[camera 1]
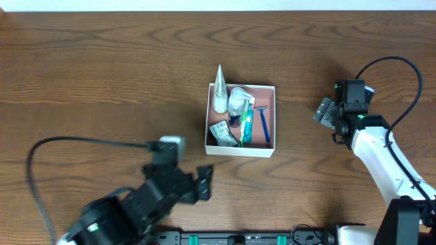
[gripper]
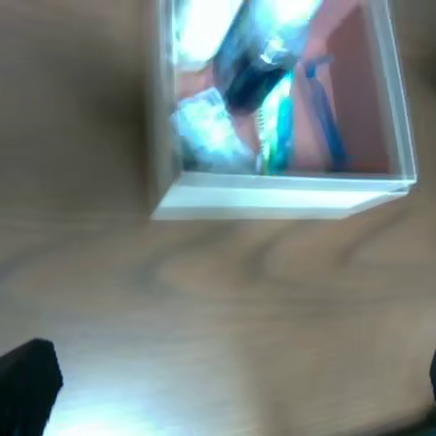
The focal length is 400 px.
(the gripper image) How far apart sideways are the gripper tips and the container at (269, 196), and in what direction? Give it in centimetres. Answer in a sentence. The horizontal offset in the image from the tool tip to the container at (269, 196) is 2.5 cm right.
